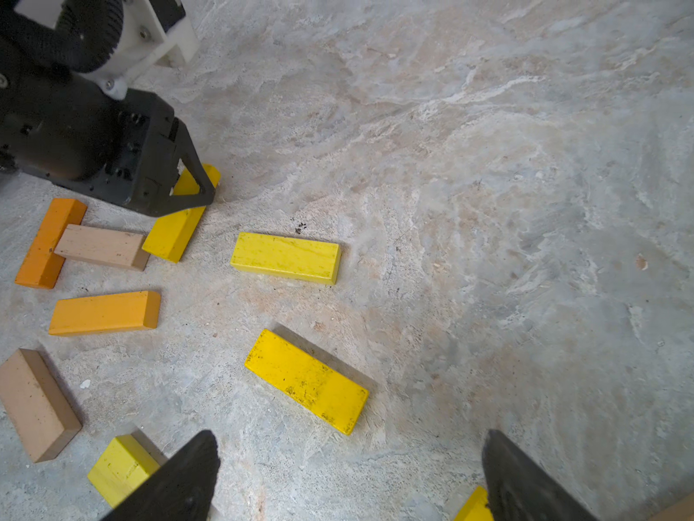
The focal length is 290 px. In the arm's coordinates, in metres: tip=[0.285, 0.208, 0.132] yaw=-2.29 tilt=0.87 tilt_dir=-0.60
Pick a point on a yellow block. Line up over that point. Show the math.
Yellow block: at (319, 387)
Where the gripper would land: (372, 424)
Gap right in the image: about -0.035 m
Gap up in the image: about 0.022 m
Image right, in the arm's axes = (cos(yaw), sin(yaw)) = (cos(-2.29), sin(-2.29)) = (-0.659, -0.752)
Image up, in the arm's axes = (-sin(yaw), cos(yaw)) = (0.752, -0.659)
Move = gap right * image right + gap up * image up = -0.035 * (-0.659, -0.752) + 0.022 * (0.752, -0.659) = (0.040, 0.012) m
Target = tip + move = (0.285, 0.208) + (0.040, 0.012) = (0.325, 0.220) m
Distance to move = sqrt(0.040^2 + 0.012^2) = 0.042 m
Lined up before the move (within 0.02 m)? 0.042 >= 0.02, so no
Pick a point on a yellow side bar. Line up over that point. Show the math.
Yellow side bar: at (289, 257)
Where the gripper would land: (372, 424)
Gap right in the image: about -0.064 m
Gap up in the image: about 0.117 m
Image right, in the arm's axes = (cos(yaw), sin(yaw)) = (cos(-2.29), sin(-2.29)) = (-0.659, -0.752)
Image up, in the arm's axes = (-sin(yaw), cos(yaw)) = (0.752, -0.659)
Move = gap right * image right + gap up * image up = -0.064 * (-0.659, -0.752) + 0.117 * (0.752, -0.659) = (0.130, -0.029) m
Target = tip + move = (0.285, 0.208) + (0.130, -0.029) = (0.415, 0.179) m
Distance to move = sqrt(0.130^2 + (-0.029)^2) = 0.133 m
Lined up before the move (within 0.02 m)? 0.133 >= 0.02, so no
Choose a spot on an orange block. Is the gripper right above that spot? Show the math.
Orange block: at (41, 266)
Where the gripper would land: (372, 424)
Gap right in the image: about -0.315 m
Gap up in the image: about 0.126 m
Image right, in the arm's axes = (cos(yaw), sin(yaw)) = (cos(-2.29), sin(-2.29)) = (-0.659, -0.752)
Image up, in the arm's axes = (-sin(yaw), cos(yaw)) = (0.752, -0.659)
Move = gap right * image right + gap up * image up = -0.315 * (-0.659, -0.752) + 0.126 * (0.752, -0.659) = (0.302, 0.154) m
Target = tip + move = (0.285, 0.208) + (0.302, 0.154) = (0.587, 0.362) m
Distance to move = sqrt(0.302^2 + 0.154^2) = 0.339 m
Lined up (within 0.02 m)? 0.339 >= 0.02, so no
